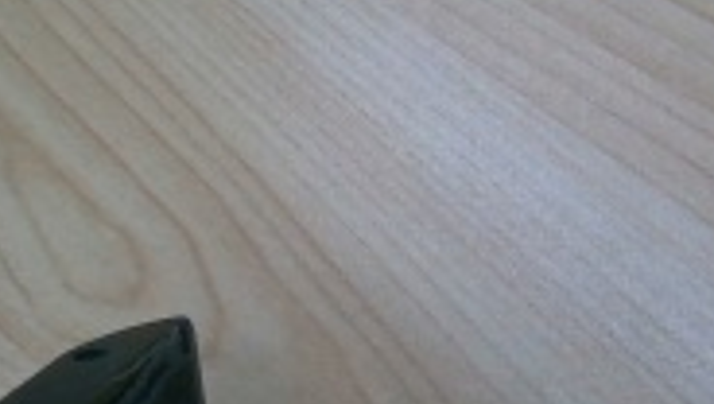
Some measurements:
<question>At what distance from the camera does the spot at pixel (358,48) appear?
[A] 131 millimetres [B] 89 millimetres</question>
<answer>[A]</answer>
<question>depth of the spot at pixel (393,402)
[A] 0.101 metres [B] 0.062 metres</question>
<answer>[A]</answer>
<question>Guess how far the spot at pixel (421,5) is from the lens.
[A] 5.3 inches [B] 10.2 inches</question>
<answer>[A]</answer>
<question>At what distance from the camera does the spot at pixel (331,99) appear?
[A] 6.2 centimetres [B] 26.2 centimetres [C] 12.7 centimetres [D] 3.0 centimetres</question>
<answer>[C]</answer>
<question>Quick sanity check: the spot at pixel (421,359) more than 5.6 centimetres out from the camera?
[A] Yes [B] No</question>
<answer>[A]</answer>
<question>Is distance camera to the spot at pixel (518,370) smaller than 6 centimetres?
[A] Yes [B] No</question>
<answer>[B]</answer>
